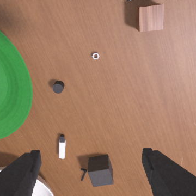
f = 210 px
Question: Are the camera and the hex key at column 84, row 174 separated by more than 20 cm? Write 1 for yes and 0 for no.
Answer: 1

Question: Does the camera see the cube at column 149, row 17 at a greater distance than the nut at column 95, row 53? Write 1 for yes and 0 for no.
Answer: 0

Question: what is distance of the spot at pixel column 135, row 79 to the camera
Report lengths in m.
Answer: Approximately 0.335 m

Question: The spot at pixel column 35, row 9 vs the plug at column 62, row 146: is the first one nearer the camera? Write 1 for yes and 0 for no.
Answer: 1

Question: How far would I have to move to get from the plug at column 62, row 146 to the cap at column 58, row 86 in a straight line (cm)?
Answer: Approximately 12.4 cm

